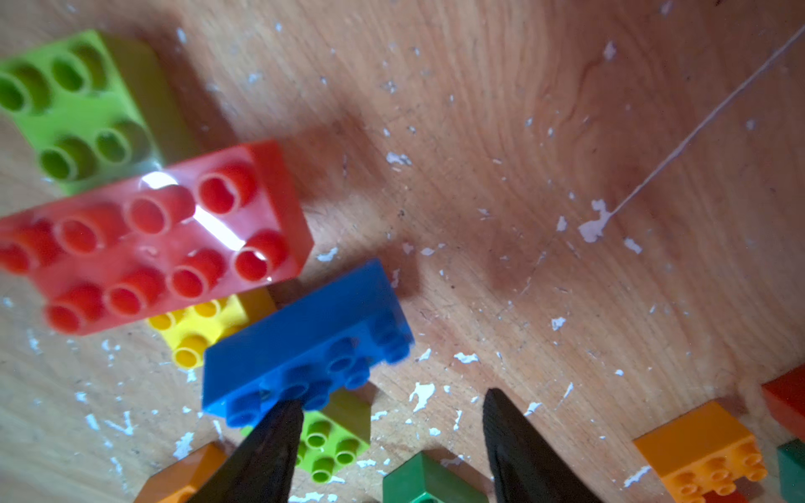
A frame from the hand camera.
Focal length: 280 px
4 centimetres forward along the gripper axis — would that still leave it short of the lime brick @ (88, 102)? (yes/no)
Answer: no
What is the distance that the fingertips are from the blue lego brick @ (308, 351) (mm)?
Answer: 34 millimetres in a straight line.
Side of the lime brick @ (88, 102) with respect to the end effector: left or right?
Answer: Looks like left.
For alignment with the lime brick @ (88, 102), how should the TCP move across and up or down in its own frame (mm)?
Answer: The gripper should go 79 millimetres left and 86 millimetres up.
